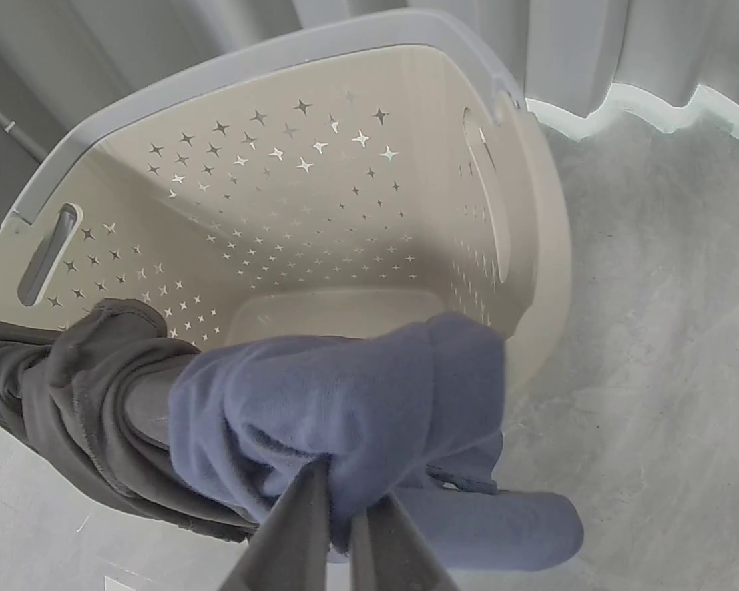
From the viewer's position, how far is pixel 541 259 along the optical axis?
8.9 centimetres

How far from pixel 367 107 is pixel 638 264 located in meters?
0.46

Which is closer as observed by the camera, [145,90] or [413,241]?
[145,90]

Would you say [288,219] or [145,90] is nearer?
[145,90]

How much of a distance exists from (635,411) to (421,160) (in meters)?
0.39

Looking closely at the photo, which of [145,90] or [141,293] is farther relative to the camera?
[141,293]

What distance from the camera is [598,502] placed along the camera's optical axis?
0.32 m

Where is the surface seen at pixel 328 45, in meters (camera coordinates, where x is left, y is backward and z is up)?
(0.026, -0.215, 0.182)

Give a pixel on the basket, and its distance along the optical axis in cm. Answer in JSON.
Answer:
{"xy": [291, 159], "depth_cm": 30.6}

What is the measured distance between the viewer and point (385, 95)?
0.24 metres

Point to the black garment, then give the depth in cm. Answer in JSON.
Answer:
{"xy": [75, 397], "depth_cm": 11.5}

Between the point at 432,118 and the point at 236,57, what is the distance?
0.16m

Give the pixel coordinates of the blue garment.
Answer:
[342,409]

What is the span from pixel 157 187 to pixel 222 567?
48.3cm

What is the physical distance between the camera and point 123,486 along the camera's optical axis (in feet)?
0.45

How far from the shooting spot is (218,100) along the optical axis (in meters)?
0.25

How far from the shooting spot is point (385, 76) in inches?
9.05

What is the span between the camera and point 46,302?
0.24 meters

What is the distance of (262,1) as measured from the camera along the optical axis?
42.1 centimetres

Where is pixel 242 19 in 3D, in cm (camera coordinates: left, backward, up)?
(18.9, -42.4, 43.2)
